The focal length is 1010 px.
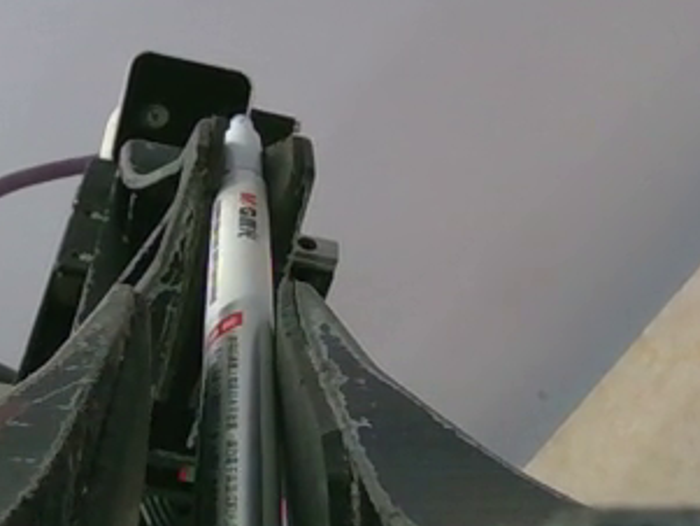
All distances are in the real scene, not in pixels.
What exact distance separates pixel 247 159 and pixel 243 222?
0.020 m

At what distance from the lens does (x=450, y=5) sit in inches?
29.85

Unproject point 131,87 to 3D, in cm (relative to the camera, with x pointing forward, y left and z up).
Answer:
(31.2, 7.0, 5.6)

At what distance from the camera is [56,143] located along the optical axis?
0.720 meters

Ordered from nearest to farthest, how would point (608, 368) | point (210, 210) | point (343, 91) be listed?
point (210, 210)
point (343, 91)
point (608, 368)

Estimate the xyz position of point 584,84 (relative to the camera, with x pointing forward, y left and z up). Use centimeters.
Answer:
(79.5, -18.0, 13.9)

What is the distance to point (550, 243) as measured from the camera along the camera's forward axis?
819 millimetres

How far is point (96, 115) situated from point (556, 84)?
0.354 m

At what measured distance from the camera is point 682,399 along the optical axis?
0.709 m

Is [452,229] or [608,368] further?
[608,368]

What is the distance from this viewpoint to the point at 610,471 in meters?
0.721

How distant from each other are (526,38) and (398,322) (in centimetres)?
24.1

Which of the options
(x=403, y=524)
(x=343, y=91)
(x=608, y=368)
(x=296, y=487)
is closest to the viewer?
(x=403, y=524)

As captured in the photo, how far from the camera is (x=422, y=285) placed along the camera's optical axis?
80.5cm

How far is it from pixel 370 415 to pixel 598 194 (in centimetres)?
74.8

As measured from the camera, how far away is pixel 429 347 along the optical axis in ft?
2.685

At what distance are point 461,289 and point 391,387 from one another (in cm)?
71.0

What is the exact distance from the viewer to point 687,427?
0.689 m

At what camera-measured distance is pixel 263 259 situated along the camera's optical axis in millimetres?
156

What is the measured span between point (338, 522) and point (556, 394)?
2.590ft

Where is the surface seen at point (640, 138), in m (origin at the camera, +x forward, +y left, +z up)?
(0.814, -0.227, 0.100)

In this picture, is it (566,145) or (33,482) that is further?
(566,145)

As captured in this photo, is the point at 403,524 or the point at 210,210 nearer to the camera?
the point at 403,524
